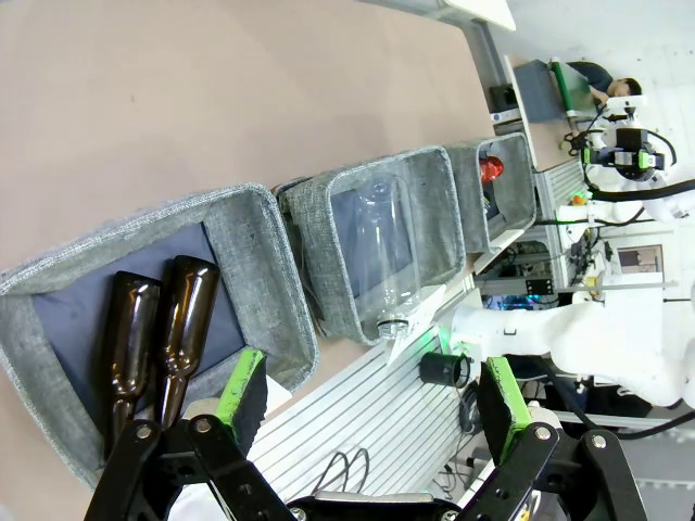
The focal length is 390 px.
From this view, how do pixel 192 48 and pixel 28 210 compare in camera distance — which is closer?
pixel 28 210

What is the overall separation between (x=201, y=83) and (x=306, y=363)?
0.364m

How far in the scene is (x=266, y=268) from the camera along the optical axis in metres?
0.432

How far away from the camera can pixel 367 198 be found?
2.024 ft

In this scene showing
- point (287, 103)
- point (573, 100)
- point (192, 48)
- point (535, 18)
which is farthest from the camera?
point (535, 18)

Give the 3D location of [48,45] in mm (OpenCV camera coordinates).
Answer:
(-334, -247, 294)

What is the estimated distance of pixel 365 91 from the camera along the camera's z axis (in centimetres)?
63.3

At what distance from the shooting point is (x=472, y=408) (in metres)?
1.076

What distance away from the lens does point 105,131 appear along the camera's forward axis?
1.164 ft

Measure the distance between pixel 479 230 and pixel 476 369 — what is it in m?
0.439

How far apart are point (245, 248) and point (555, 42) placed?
11.263 ft

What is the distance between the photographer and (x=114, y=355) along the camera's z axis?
0.325 m

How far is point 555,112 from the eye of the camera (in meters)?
1.711

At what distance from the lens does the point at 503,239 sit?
81.3cm

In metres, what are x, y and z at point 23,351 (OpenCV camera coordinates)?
(-0.295, 0.077, 0.264)

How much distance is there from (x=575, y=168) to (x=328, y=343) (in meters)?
2.395

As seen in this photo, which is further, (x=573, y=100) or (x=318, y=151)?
(x=573, y=100)

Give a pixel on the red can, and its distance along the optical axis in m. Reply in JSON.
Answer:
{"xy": [491, 168], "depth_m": 0.786}
